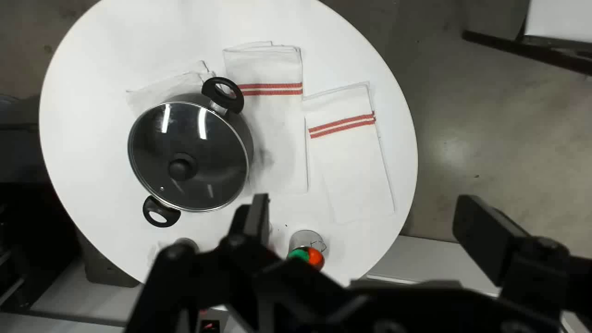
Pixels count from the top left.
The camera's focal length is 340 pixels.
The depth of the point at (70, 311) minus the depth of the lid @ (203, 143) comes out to eight hundred nine millimetres.
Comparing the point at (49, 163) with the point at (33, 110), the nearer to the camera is the point at (49, 163).
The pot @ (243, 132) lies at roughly six hundred eighty-six millimetres from the camera.
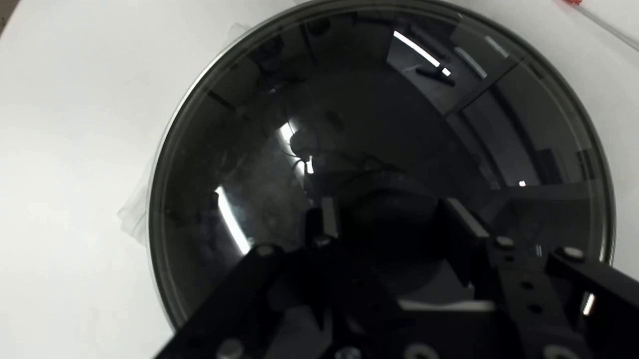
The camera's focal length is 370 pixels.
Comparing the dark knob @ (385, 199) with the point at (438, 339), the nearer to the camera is the point at (438, 339).
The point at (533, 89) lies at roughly two hundred seven millimetres from the camera.
